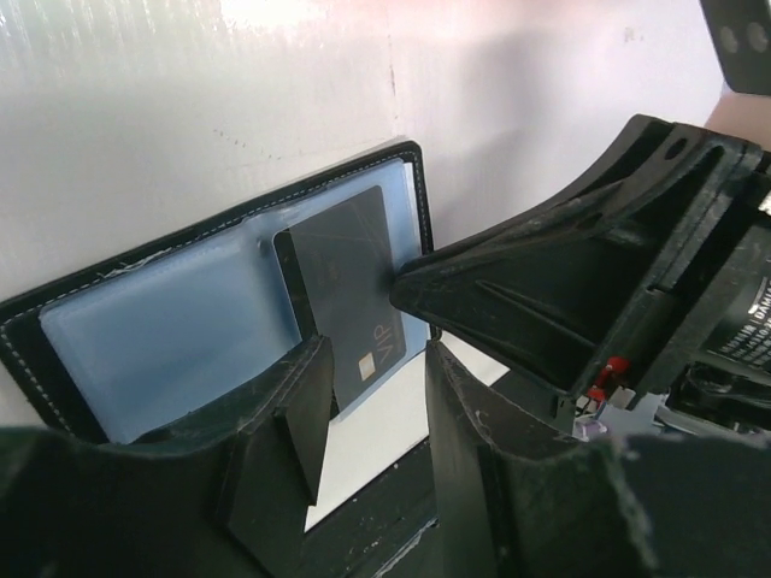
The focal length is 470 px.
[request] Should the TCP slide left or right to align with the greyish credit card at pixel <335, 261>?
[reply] Left
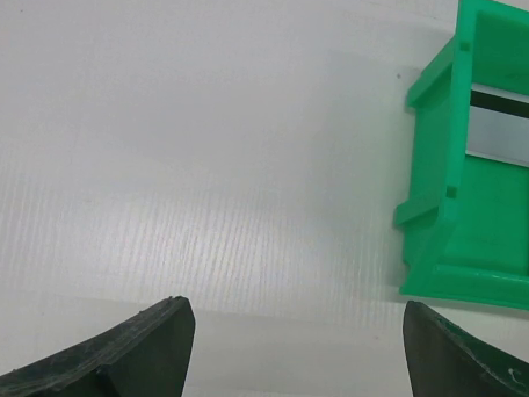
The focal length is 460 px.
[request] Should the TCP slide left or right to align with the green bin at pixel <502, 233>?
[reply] Right
